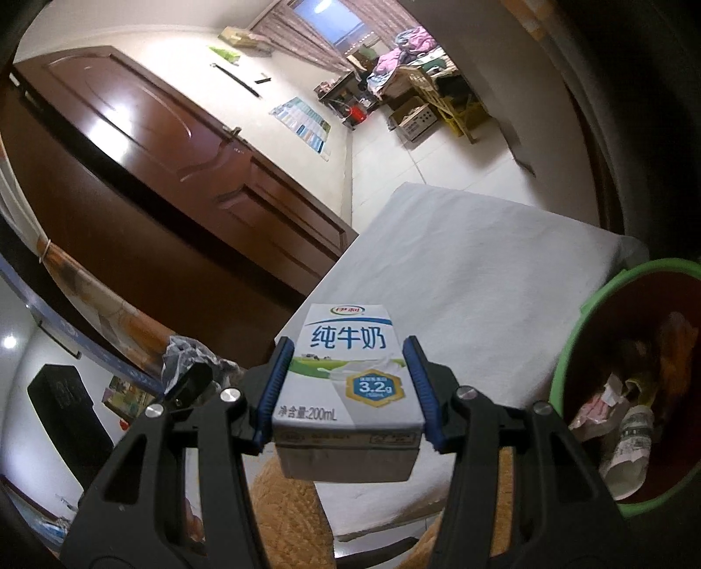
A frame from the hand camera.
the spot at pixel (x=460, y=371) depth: 296 millimeters.
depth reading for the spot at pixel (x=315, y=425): 72 millimeters.
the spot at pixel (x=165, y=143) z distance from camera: 706 millimeters.
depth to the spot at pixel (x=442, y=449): 62 millimeters.
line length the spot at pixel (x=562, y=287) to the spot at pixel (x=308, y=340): 296 millimeters.
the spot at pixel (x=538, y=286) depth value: 270 millimeters.
